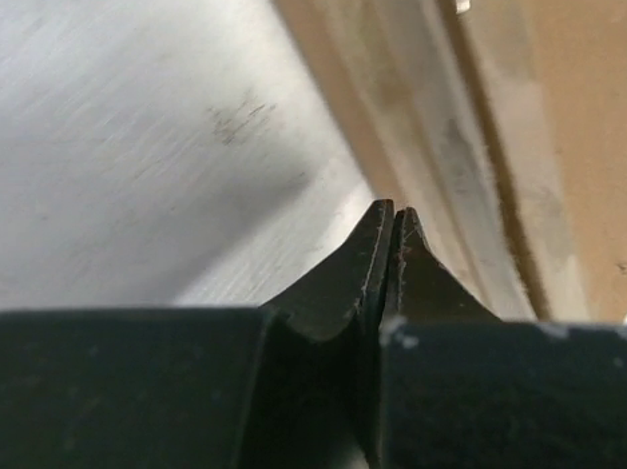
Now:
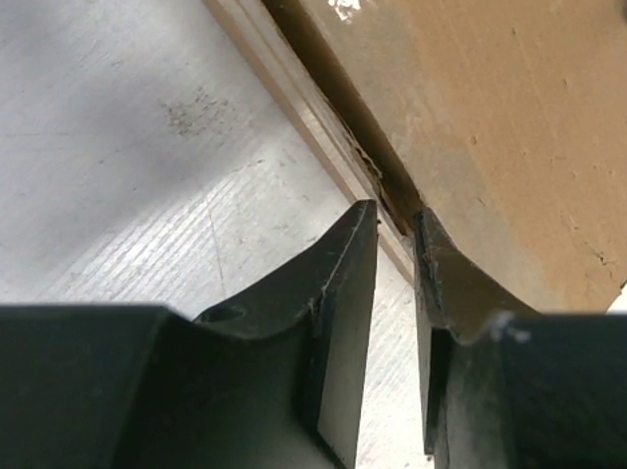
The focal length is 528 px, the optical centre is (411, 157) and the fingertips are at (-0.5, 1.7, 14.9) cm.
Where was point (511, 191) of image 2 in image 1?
[577, 203]
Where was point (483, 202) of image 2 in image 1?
[555, 214]
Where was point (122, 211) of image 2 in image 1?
[158, 233]
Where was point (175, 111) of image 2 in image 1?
[221, 116]
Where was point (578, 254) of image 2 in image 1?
[610, 264]
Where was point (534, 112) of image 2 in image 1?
[597, 123]
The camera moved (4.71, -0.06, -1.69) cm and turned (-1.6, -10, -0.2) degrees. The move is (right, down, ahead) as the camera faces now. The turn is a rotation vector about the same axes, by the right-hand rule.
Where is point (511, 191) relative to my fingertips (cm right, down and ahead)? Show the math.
Same point in image 1: (577, 203)
Lens distortion: small
With the camera's turn undone = (577, 203) rotated by (1.6, 10, 0.2) degrees = (685, 192)
Disparity in x = 685 - 511 = 174 px
Pixels from centre = 685 - 411 = 274 px
Depth = (focal length * move right - pixels from centre * move ahead) / disparity = (528 * 4.71 - 274 * (-1.69)) / 174 = (2486.88 - (-463.06)) / 174 = 2949.94 / 174 = 17.0 cm
Right of the camera = (x - centre x) * depth / focal length = (511 - 411) * 17.0 / 528 = 3.2 cm
Down from the camera = (y - centre y) * depth / focal length = (191 - 157) * 17.0 / 528 = 1.1 cm
Offset = (right, down, depth) - fingertips = (3.2, 1.1, 17.0) - (-0.5, 1.7, 14.9) = (3.7, -0.6, 2.1) cm
Between the fingers? no
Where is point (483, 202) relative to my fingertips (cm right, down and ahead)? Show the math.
Same point in image 1: (555, 214)
Lens distortion: small
With the camera's turn undone = (555, 214) rotated by (1.6, 10, 0.2) degrees = (659, 203)
Disparity in x = 659 - 483 = 176 px
Pixels from centre = 659 - 411 = 248 px
Depth = (focal length * move right - pixels from centre * move ahead) / disparity = (528 * 4.71 - 248 * (-1.69)) / 176 = (2486.88 - (-419.12)) / 176 = 2906 / 176 = 16.5 cm
Right of the camera = (x - centre x) * depth / focal length = (483 - 411) * 16.5 / 528 = 2.2 cm
Down from the camera = (y - centre y) * depth / focal length = (202 - 157) * 16.5 / 528 = 1.4 cm
Offset = (right, down, depth) - fingertips = (2.2, 1.4, 16.5) - (-0.5, 1.7, 14.9) = (2.7, -0.3, 1.6) cm
Between the fingers? maybe
